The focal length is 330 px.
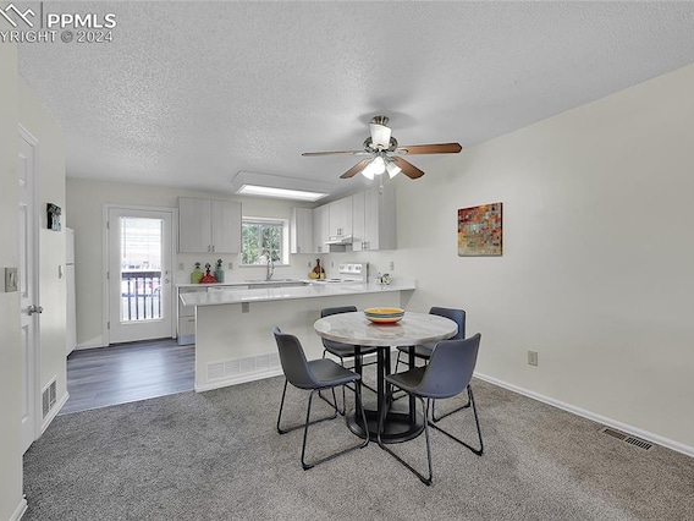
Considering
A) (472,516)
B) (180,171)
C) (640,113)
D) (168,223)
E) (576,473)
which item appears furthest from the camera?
(168,223)

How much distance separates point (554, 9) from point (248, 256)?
5.49m

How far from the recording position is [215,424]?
99.8 inches

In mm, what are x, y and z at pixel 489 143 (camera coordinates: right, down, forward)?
(1431, -1171, 3308)

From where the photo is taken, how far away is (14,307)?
1.59m

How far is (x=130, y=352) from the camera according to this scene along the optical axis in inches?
179

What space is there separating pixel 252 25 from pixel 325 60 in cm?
45

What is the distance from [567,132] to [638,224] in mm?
916

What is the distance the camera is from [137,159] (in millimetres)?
3916

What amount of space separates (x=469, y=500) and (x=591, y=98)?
111 inches

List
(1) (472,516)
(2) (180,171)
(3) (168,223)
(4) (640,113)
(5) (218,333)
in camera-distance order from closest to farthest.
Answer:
1. (1) (472,516)
2. (4) (640,113)
3. (5) (218,333)
4. (2) (180,171)
5. (3) (168,223)

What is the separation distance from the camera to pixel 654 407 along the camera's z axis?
2209 mm

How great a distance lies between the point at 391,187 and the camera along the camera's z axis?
462 cm

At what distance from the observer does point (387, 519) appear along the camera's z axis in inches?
62.4

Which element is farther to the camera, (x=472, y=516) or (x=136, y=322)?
(x=136, y=322)

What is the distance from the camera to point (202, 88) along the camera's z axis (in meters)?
2.31

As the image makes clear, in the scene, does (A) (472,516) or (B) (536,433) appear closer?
(A) (472,516)

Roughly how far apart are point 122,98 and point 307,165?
2.02m

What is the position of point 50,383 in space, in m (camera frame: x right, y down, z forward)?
(-2.29, 0.95, 2.63)

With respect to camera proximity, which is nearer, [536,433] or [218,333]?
[536,433]

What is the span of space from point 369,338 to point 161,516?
4.43 feet

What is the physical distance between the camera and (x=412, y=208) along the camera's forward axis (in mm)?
4337

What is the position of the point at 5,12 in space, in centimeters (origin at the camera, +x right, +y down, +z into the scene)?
(-158, -115, 158)
